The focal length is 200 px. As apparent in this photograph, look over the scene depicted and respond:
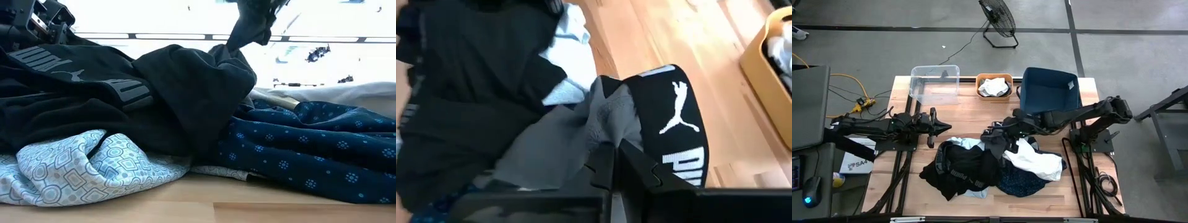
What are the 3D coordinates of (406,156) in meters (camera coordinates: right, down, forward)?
(-0.178, 0.042, 0.184)

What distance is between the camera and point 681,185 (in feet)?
0.192

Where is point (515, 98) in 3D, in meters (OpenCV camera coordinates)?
(-0.090, -0.015, 0.219)

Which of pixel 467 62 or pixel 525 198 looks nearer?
pixel 525 198

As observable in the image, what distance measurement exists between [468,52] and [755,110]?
1.290ft

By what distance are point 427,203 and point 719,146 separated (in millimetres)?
351

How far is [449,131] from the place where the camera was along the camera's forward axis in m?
0.192

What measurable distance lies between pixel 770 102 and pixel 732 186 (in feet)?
0.429

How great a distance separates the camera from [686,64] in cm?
33.0

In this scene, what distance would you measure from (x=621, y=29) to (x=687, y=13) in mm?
129

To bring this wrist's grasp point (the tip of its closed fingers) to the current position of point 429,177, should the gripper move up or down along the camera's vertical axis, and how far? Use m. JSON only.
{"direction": "down", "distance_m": 0.044}

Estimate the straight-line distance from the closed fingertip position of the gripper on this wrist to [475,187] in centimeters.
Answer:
17.0

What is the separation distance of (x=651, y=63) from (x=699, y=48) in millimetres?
90

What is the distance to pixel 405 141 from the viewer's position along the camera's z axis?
18.7cm

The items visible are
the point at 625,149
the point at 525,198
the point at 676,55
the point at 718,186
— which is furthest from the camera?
the point at 676,55

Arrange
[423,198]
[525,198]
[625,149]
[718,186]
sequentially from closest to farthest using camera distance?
[525,198] < [625,149] < [423,198] < [718,186]

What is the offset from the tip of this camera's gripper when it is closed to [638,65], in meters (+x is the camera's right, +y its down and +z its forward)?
(0.056, -0.094, 0.221)

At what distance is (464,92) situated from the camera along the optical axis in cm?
20.4

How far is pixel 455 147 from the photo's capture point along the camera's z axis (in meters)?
0.194

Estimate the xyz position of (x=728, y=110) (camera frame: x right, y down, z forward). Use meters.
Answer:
(0.199, -0.002, 0.301)

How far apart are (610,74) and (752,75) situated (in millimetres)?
215

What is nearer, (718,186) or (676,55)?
(718,186)

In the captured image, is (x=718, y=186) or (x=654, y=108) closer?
(x=654, y=108)

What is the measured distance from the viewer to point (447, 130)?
0.630ft

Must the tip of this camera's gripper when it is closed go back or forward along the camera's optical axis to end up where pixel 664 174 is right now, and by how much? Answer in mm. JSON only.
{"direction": "back", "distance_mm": 44}

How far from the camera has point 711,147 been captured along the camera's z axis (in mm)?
283

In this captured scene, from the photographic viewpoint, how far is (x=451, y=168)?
194 mm
